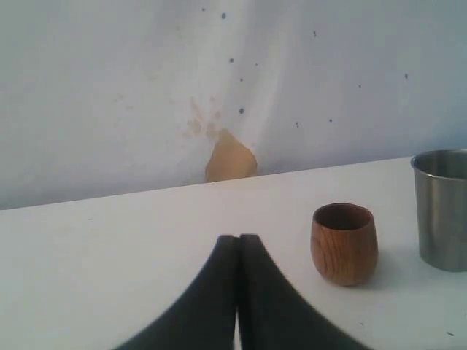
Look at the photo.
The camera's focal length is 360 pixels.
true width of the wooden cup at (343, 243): 7cm
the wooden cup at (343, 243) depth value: 39cm
